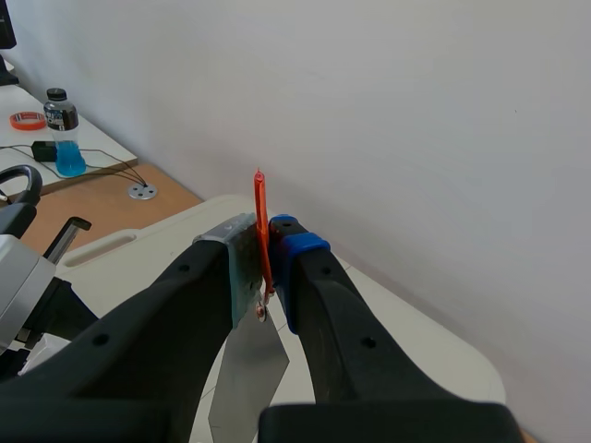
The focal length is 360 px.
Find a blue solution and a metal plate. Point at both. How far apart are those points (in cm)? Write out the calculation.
Blue solution: pixel (70, 165), depth ≈ 95.2 cm
Metal plate: pixel (140, 193), depth ≈ 97.0 cm
Gap in the image plane ≈ 19.6 cm
Depth gap = 97.0 − 95.2 = 1.8 cm
Straight-line distance = √(gap in the image plane² + depth gap²) = √(19.6² + 1.8²) = 19.7 cm
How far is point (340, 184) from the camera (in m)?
0.715
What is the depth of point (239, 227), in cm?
11.4
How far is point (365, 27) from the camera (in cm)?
56.6
